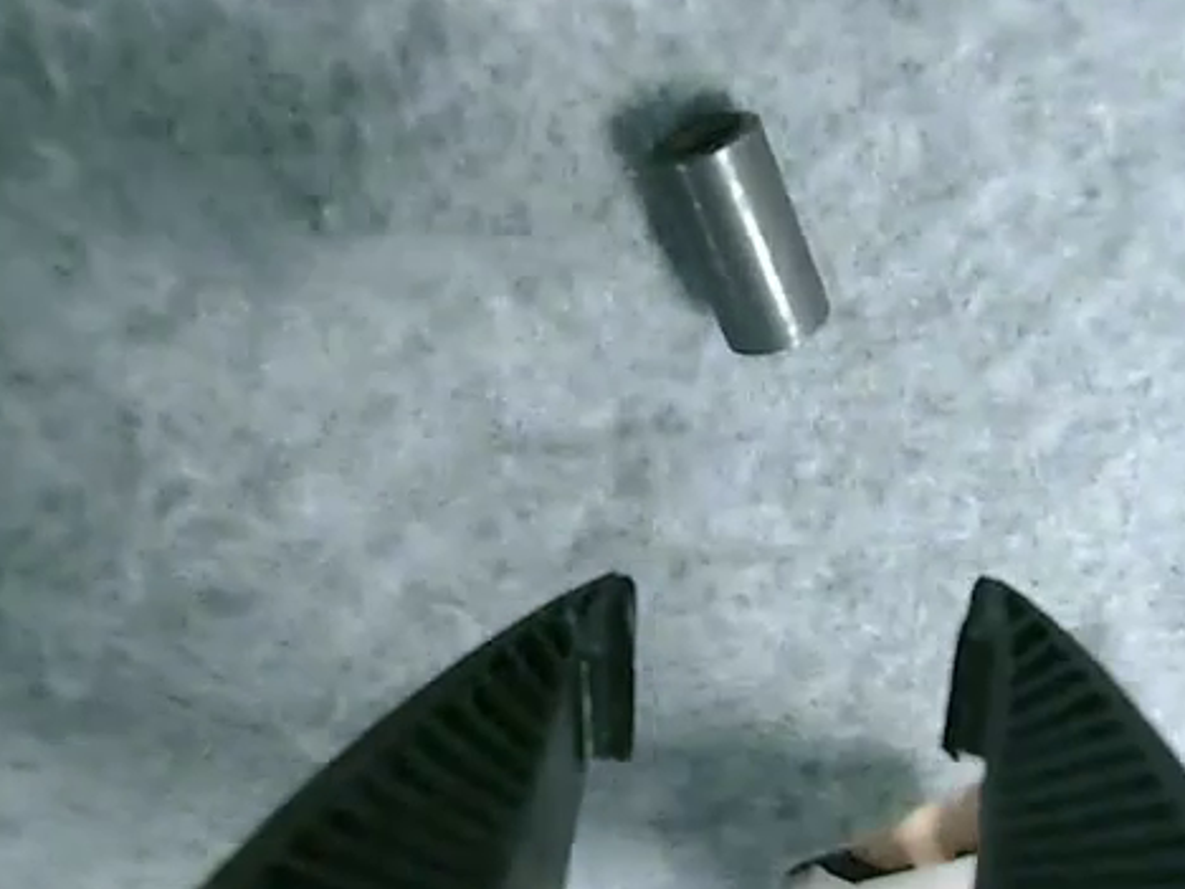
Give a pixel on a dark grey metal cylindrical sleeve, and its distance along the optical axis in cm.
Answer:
column 745, row 231, 16.7 centimetres
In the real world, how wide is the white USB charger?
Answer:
There isn't a white USB charger in this view.
